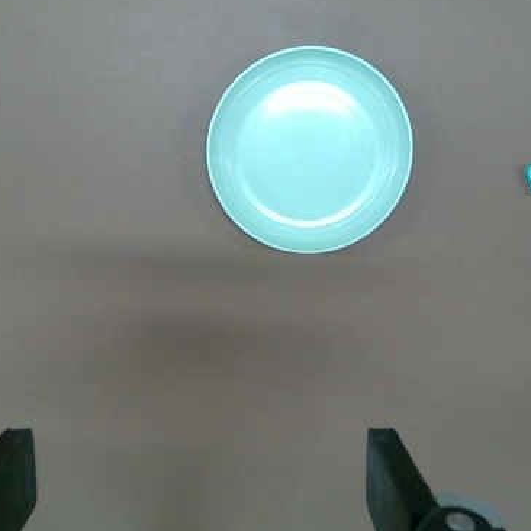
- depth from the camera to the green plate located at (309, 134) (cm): 55.6
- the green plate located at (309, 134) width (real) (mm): 197
